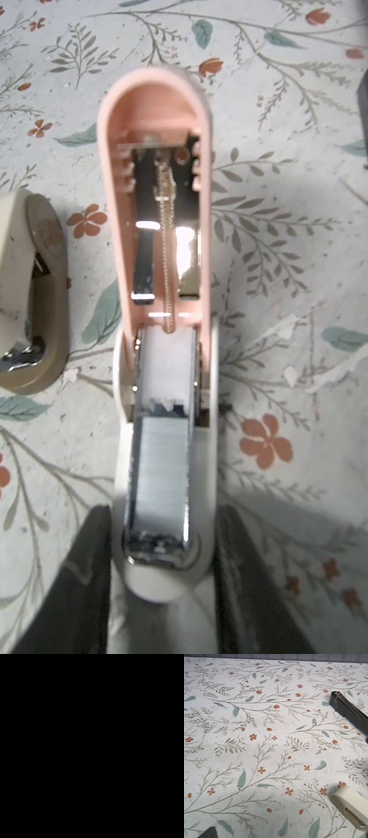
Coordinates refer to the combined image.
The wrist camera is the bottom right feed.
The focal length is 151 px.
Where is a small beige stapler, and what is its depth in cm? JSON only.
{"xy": [355, 807], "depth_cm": 20.8}
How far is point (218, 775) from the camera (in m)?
0.267
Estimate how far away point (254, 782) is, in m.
0.262
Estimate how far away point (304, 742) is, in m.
0.317
